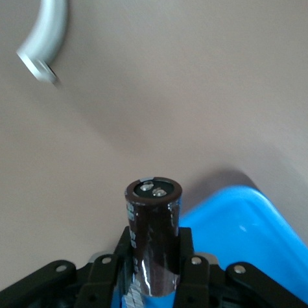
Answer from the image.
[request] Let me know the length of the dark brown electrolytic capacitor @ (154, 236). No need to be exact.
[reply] Approximately 6 centimetres.
